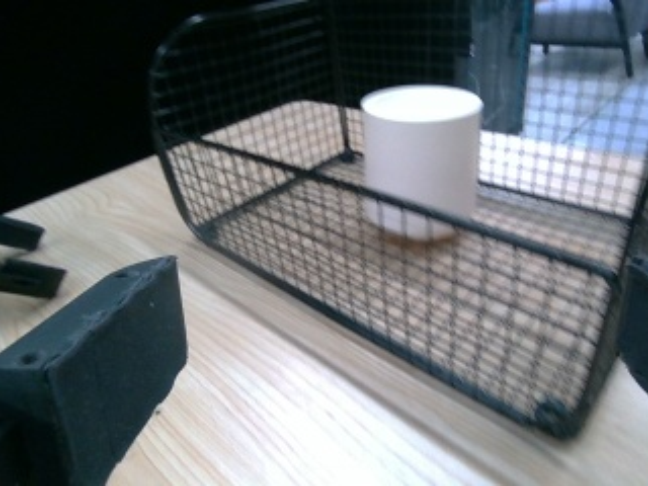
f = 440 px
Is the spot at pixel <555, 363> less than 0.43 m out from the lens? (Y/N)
Y
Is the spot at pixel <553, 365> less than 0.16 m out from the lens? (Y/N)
N
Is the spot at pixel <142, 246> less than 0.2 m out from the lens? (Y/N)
N
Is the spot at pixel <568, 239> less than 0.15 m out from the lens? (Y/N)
N
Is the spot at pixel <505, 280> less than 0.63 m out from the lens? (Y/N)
Y
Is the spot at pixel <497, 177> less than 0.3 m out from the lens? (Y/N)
N
